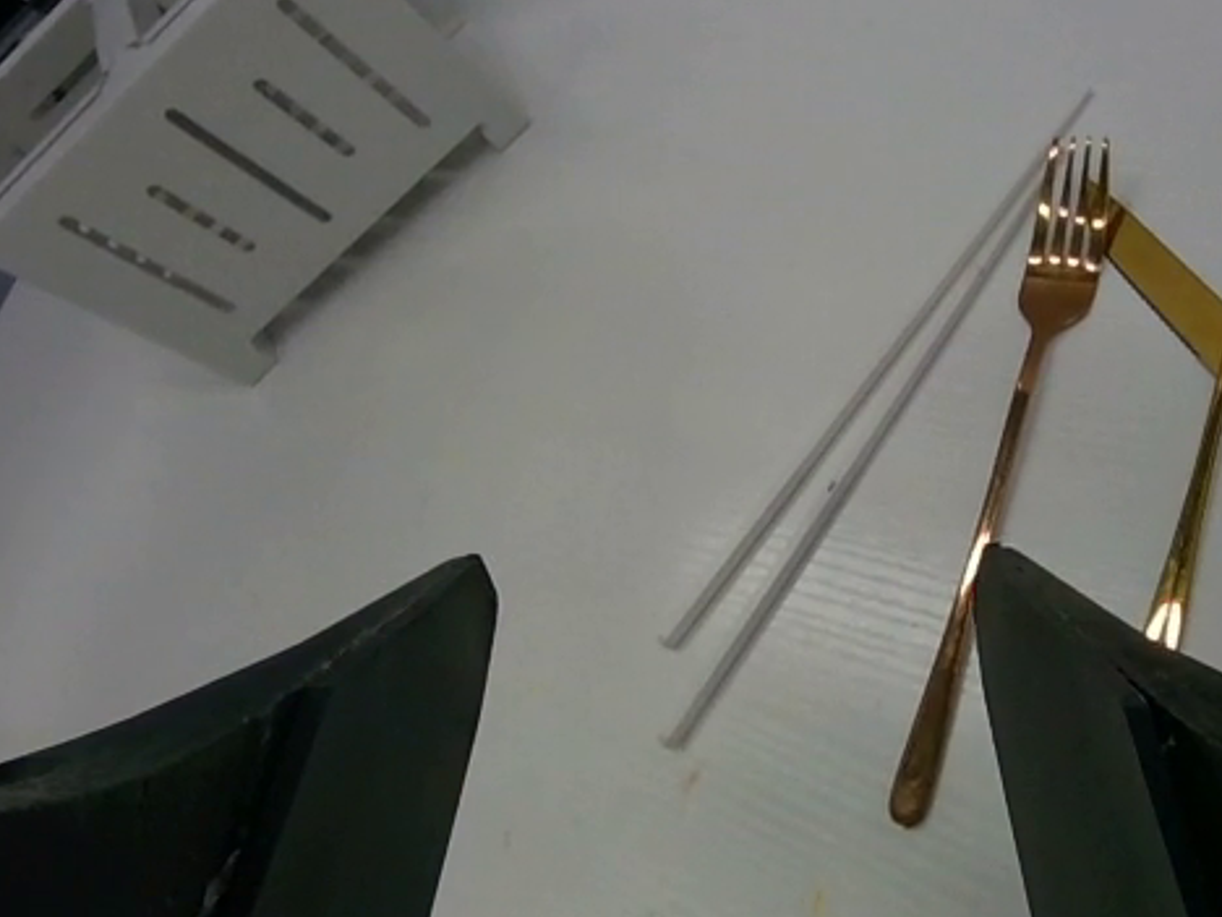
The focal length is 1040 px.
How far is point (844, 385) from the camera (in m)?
0.346
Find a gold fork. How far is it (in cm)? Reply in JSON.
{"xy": [1066, 246], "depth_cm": 32.4}
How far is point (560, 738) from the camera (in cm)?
34.8
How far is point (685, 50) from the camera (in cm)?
44.1
